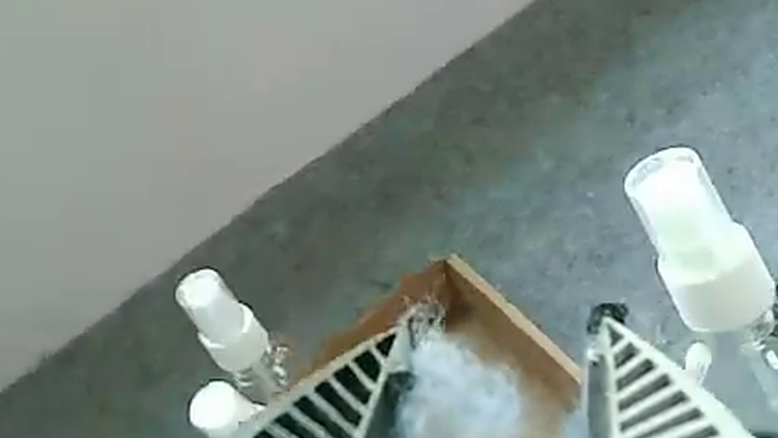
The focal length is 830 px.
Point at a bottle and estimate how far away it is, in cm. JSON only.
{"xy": [233, 335], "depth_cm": 32.5}
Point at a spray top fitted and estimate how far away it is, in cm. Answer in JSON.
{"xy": [714, 274], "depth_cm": 19.0}
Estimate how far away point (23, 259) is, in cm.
47.5
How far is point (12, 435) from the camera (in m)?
0.488
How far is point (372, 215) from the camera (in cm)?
51.4
